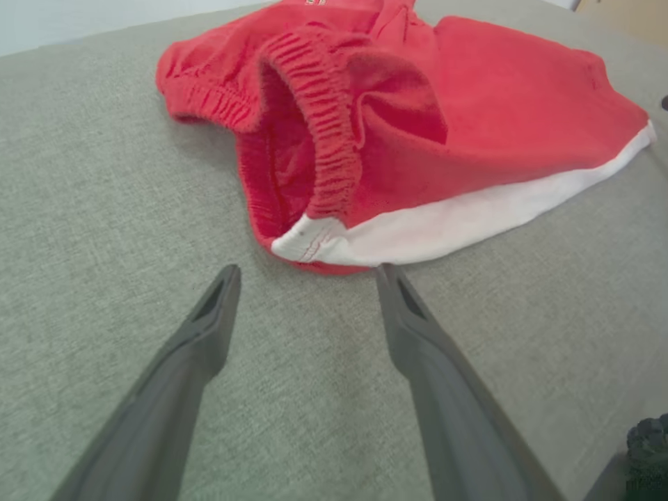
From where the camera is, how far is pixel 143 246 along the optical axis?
14.0 cm

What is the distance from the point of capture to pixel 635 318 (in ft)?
0.565

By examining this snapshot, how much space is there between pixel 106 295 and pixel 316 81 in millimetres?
111

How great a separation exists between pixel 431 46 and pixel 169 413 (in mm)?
242

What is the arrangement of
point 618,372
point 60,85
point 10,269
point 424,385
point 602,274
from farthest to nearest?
1. point 60,85
2. point 602,274
3. point 618,372
4. point 10,269
5. point 424,385

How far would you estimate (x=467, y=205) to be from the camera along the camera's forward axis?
0.589 feet

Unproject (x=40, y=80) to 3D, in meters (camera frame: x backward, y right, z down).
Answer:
(-0.213, -0.201, -0.118)

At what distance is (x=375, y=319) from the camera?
0.469 feet

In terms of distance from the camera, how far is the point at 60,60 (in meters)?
0.235

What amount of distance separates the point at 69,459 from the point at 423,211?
0.169m

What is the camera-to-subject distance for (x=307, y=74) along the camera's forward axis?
0.351ft

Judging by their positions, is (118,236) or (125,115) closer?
(118,236)

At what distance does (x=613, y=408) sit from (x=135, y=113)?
0.927 ft

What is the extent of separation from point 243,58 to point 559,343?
196mm

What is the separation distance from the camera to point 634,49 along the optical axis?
41.9 centimetres

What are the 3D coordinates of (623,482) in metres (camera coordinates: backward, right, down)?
(-0.123, 0.107, 0.086)

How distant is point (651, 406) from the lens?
14.5 cm

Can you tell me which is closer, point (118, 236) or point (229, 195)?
point (118, 236)

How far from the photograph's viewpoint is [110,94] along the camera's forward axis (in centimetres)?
20.5

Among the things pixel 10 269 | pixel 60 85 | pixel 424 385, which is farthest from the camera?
pixel 60 85

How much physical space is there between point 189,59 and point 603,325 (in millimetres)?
242

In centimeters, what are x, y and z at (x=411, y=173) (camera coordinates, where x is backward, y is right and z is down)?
(-15.2, 3.3, -3.3)
